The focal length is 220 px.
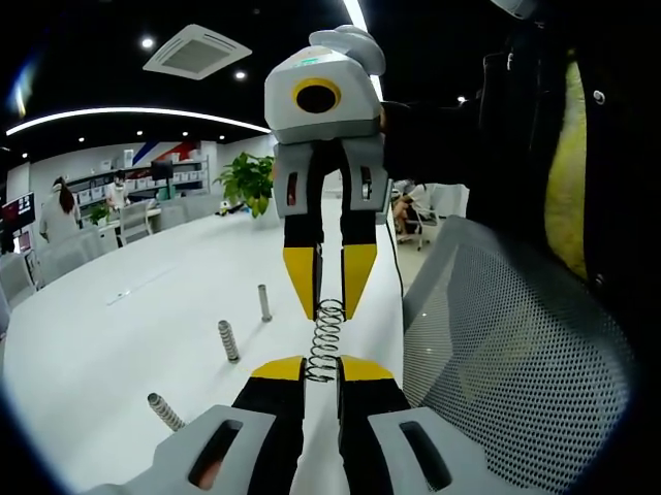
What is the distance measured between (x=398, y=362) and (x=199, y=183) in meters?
6.697

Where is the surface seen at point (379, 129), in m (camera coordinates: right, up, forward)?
(0.040, 0.095, 0.140)

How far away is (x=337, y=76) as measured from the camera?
0.093 metres

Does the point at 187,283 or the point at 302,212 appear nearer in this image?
the point at 302,212

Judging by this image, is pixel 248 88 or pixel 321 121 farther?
pixel 248 88

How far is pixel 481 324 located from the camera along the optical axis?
0.539 ft

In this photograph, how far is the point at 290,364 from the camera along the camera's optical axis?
3.57 inches

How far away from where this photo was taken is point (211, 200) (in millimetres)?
1597

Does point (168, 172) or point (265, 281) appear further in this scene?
point (168, 172)

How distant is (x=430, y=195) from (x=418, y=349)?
314.9 cm

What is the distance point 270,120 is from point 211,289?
0.376 metres

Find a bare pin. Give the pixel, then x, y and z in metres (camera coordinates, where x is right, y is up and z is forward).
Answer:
[263, 301], at (-0.090, -0.066, 0.303)

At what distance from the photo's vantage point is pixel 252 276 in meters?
0.459

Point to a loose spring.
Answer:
[327,334]

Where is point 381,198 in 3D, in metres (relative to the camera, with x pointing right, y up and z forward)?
(0.037, 0.038, 0.137)

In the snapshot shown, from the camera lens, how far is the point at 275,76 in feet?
0.301

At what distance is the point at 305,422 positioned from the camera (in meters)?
0.159

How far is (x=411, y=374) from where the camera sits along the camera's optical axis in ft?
0.733

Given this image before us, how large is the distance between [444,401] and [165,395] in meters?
0.295
